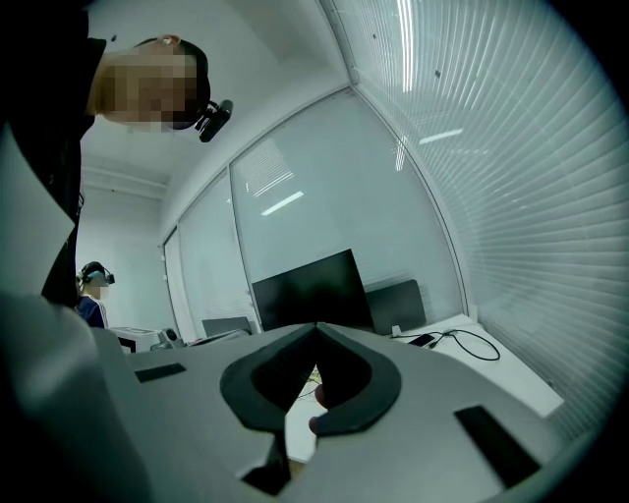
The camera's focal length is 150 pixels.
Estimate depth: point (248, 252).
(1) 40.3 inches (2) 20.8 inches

1

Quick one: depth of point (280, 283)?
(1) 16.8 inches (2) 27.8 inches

2

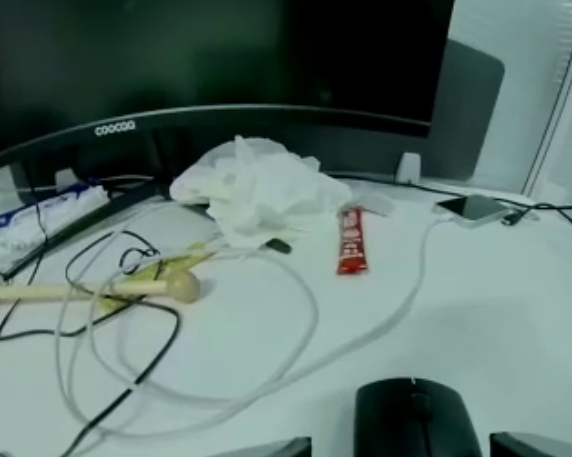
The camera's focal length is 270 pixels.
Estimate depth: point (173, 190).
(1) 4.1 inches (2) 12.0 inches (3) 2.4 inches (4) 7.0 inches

2

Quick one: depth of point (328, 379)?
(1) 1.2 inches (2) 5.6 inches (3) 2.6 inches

2

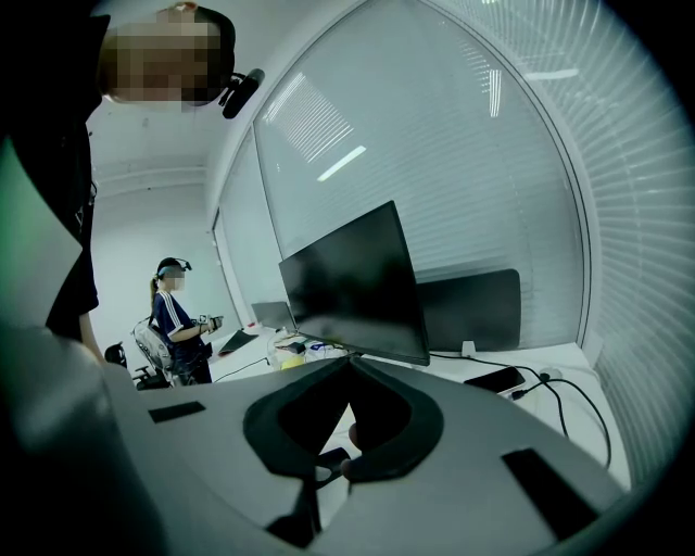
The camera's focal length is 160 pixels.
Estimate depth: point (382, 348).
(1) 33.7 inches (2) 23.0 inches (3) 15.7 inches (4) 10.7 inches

3

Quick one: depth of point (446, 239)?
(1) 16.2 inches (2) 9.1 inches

1

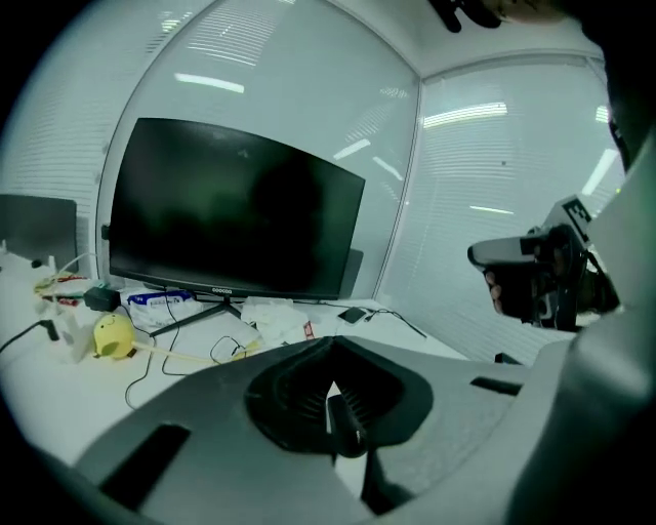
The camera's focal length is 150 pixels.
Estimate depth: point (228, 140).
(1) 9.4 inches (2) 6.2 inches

1

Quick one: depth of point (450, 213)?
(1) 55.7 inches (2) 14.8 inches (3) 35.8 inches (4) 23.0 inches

4

